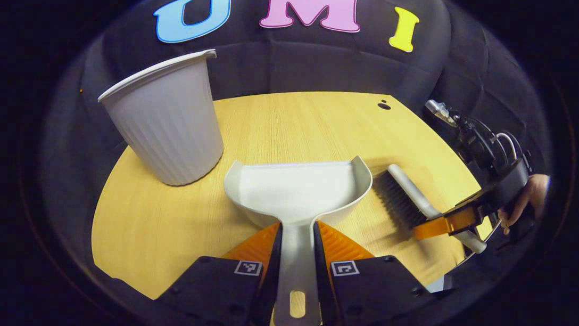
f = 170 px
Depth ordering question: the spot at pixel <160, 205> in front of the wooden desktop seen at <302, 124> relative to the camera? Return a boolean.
true

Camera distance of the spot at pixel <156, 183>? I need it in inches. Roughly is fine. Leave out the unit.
9

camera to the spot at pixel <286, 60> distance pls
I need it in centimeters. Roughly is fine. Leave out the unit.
36

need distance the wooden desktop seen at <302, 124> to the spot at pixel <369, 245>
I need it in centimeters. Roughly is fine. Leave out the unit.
28

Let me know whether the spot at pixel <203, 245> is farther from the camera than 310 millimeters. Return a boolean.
false

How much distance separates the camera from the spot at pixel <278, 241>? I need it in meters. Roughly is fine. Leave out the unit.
0.11

